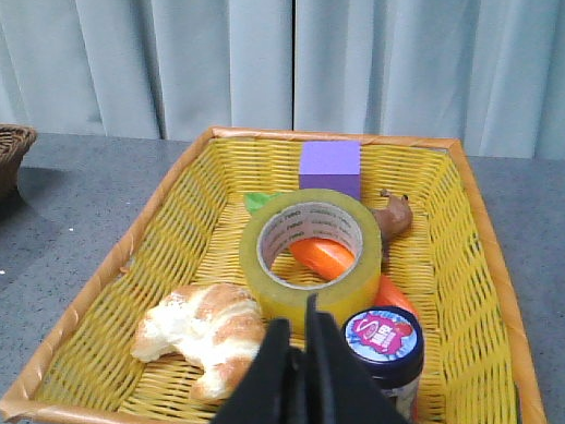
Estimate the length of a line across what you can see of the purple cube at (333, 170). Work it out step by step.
True size ≈ 5.9 cm
Opposite edges: (299, 170), (360, 170)
Size in the image = 360 - 299 = 61 px
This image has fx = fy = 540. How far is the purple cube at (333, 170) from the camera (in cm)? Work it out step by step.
Distance = focal length * true size / size in the image = 540 * 5.9 / 61 = 52.2 cm
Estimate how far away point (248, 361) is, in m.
0.349
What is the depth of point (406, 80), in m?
0.704
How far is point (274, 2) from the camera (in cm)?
66.4
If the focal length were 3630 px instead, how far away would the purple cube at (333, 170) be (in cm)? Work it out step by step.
Distance = focal length * true size / size in the image = 3630 * 5.9 / 61 = 351.1 cm
